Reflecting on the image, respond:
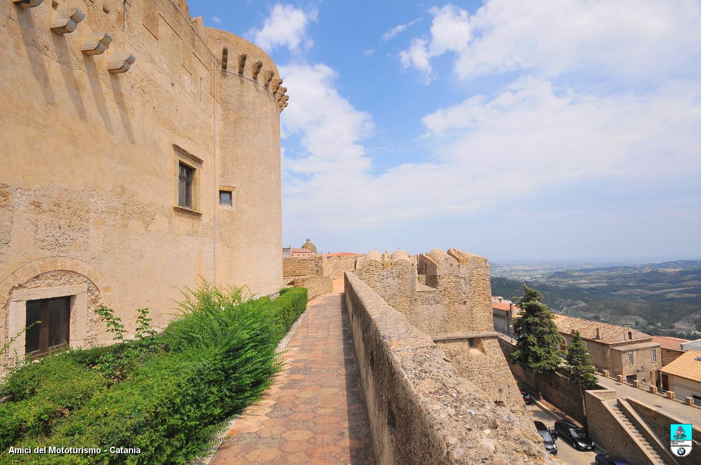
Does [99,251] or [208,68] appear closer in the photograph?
[99,251]

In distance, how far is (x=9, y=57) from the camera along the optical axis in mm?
4746

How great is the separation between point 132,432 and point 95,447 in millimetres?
286

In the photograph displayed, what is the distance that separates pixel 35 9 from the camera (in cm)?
516

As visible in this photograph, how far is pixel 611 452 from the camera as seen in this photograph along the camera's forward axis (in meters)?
17.0

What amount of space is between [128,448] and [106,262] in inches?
198

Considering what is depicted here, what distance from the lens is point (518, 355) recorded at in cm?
2417

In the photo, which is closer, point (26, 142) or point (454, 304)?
point (26, 142)

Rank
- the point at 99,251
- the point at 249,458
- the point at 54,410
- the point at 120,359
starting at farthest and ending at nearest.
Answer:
1. the point at 99,251
2. the point at 120,359
3. the point at 249,458
4. the point at 54,410

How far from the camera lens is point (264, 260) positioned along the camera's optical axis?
13016mm

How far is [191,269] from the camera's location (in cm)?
939

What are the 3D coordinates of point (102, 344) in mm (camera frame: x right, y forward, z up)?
(-4606, 6113, -2082)

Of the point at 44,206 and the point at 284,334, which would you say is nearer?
the point at 44,206

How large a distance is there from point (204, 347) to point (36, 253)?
3239mm

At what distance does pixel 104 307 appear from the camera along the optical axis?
15.8 feet

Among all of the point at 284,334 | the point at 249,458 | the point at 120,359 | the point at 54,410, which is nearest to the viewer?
the point at 54,410

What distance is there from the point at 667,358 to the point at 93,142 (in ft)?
151

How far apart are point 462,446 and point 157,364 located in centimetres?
395

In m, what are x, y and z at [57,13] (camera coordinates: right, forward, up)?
(-4.81, 5.40, 3.60)

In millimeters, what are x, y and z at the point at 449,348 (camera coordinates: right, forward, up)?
(3356, 11141, -3942)

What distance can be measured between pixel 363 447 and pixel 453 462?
104 inches

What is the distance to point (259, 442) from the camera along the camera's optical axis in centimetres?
366

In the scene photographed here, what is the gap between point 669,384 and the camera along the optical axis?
23.4 metres
